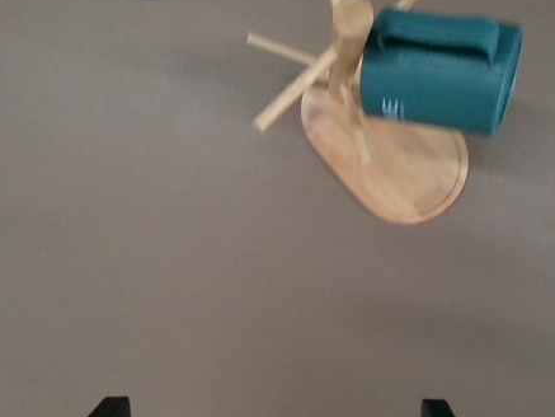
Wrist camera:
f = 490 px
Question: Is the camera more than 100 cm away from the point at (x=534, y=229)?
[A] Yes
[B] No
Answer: [B]

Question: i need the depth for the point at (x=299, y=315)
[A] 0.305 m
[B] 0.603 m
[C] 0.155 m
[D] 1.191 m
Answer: [B]

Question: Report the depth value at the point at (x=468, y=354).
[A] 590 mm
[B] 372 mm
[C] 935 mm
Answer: [A]

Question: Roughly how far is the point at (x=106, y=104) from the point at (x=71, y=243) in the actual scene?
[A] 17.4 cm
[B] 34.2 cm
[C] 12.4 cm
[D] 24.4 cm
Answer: [A]

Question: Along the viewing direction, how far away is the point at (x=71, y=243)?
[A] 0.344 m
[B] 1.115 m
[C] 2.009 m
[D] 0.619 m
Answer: [D]

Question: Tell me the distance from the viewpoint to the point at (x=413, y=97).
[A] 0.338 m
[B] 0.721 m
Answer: [A]

